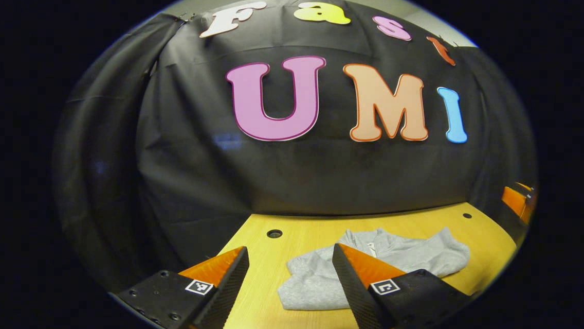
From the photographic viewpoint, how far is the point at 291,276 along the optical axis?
0.991ft

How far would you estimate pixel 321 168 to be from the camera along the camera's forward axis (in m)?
0.500

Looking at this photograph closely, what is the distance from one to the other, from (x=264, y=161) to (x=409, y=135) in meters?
0.488

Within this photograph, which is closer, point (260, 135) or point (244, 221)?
point (260, 135)

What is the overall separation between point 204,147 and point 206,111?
0.132m

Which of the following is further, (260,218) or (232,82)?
(260,218)

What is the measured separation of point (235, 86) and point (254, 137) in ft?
0.661

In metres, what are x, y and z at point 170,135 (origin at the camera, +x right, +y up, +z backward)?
(-0.420, 0.123, -0.453)

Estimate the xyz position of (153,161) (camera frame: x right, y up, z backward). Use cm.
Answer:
(-52.8, 2.6, -46.7)

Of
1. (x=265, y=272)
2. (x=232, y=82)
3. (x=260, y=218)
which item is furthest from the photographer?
(x=260, y=218)

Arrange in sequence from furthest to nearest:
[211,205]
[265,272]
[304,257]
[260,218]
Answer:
1. [260,218]
2. [211,205]
3. [304,257]
4. [265,272]

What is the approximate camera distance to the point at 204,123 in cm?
46.4

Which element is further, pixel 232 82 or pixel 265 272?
pixel 232 82

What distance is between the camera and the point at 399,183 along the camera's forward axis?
474 mm

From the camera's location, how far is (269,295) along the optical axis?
0.246 meters

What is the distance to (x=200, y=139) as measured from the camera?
18.64 inches

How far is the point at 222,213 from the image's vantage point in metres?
0.531

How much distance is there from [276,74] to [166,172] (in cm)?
54.4

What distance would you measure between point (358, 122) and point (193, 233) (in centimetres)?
77.1

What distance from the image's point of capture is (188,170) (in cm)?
48.6

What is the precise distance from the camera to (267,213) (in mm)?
599

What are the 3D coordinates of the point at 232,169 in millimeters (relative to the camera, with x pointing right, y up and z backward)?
(-191, -15, -505)

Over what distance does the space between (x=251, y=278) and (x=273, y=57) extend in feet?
2.370
